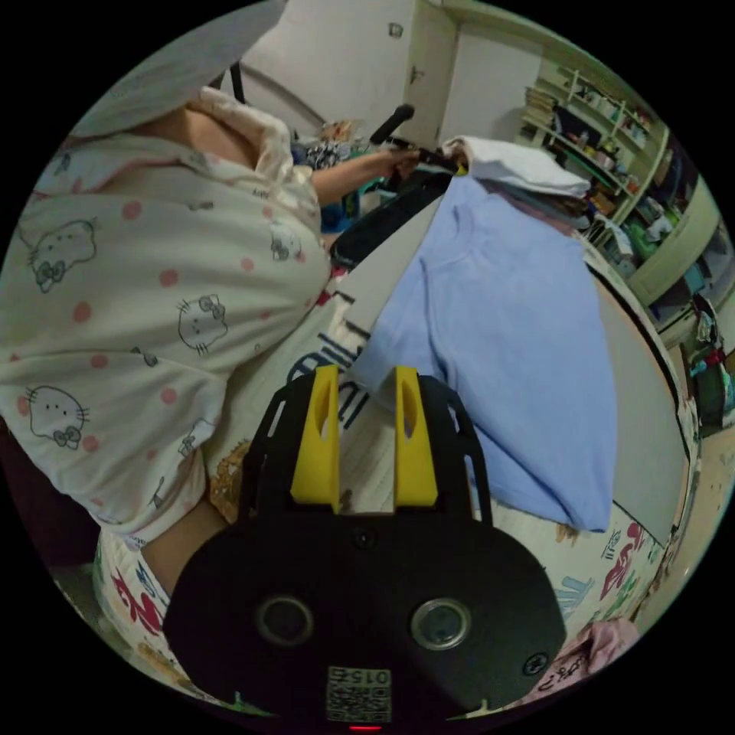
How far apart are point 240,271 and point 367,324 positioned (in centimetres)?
19.9

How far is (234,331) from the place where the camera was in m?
0.24

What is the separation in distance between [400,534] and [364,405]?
228 millimetres

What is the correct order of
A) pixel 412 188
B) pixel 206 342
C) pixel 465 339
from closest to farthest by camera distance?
pixel 206 342 < pixel 465 339 < pixel 412 188

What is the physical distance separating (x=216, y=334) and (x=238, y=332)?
3.0 centimetres

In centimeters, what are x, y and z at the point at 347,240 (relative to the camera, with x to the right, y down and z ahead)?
(-4.3, -28.9, 42.6)

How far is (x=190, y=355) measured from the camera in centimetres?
19.5

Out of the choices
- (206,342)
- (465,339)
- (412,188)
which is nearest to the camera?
(206,342)

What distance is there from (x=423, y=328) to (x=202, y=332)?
0.30 metres

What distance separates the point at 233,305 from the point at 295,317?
0.367 ft

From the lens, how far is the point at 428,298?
1.124ft

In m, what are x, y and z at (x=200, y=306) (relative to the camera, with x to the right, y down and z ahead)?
(-0.181, -0.072, 0.190)

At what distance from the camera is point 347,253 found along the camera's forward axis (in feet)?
1.34

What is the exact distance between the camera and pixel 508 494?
0.24m

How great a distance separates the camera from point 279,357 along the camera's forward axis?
325 millimetres

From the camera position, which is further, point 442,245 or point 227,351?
point 442,245

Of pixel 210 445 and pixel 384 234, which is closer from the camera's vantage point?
pixel 210 445

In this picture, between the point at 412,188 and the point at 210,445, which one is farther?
the point at 412,188

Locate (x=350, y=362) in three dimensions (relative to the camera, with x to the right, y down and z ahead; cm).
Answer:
(-2.4, -1.5, 32.1)

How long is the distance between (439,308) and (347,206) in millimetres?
1351

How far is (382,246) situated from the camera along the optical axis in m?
0.41

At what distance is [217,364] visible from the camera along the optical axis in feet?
0.76

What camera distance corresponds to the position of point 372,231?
1.435ft
